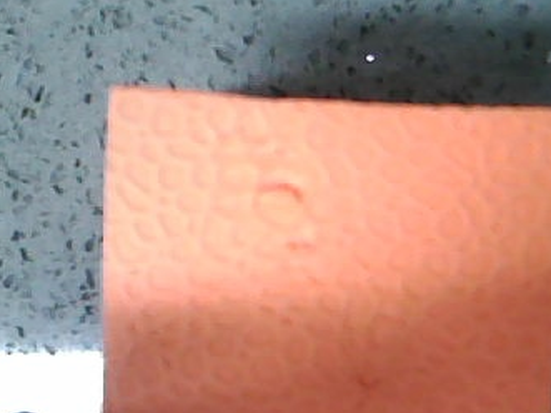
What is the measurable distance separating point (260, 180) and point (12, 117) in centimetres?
8.5

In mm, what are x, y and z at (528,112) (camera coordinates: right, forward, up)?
(32, 103, 12)

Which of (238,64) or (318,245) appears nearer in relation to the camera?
(318,245)

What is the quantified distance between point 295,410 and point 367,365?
0.011 metres

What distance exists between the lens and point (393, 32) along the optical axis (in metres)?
0.164

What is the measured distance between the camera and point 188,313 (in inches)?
4.20

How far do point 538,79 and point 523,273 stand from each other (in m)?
0.071

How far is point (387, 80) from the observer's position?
0.165 m

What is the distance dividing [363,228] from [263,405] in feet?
0.087

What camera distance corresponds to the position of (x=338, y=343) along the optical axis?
0.105 meters

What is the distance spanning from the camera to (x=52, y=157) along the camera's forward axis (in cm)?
17.2

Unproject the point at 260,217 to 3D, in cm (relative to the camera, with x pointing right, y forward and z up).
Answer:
(-0.2, 10.6, -0.1)

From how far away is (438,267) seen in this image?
104 millimetres

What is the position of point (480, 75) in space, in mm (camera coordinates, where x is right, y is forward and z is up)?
(41, 163, 26)

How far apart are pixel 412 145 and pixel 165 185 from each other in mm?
32

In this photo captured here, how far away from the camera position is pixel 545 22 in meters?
0.162

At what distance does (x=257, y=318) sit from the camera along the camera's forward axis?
0.348 feet

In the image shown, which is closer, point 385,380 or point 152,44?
point 385,380

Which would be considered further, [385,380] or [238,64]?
[238,64]

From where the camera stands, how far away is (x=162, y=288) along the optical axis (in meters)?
0.107
